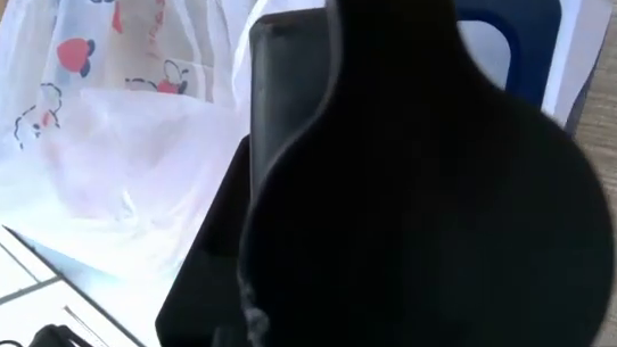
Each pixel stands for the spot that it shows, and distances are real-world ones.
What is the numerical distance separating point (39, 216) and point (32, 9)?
0.502 ft

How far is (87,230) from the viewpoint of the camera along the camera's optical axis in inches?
8.94

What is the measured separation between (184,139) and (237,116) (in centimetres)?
3.7

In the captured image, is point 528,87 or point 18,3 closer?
point 528,87

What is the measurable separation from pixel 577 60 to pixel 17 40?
0.329 metres

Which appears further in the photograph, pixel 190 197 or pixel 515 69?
pixel 190 197

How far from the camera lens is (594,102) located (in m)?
0.154

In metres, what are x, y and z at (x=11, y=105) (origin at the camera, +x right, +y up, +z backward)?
(-0.210, 0.048, -0.247)

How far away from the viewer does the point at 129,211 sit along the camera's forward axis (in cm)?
22.4

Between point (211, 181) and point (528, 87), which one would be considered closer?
point (528, 87)

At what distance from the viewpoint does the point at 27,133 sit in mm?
251

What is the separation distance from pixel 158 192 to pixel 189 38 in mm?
132

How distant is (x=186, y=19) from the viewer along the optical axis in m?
0.277

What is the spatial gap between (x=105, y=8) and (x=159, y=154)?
137 mm

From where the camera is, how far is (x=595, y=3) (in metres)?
0.128

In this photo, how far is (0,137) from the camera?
24.5 centimetres

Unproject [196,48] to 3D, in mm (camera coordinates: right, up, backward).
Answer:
(-89, 99, -283)

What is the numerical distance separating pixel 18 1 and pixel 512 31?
1.046ft

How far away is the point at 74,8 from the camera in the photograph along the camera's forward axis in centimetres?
26.4

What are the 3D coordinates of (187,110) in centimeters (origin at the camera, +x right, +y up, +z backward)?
(-7.7, 4.0, -22.8)

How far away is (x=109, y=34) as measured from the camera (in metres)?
0.278
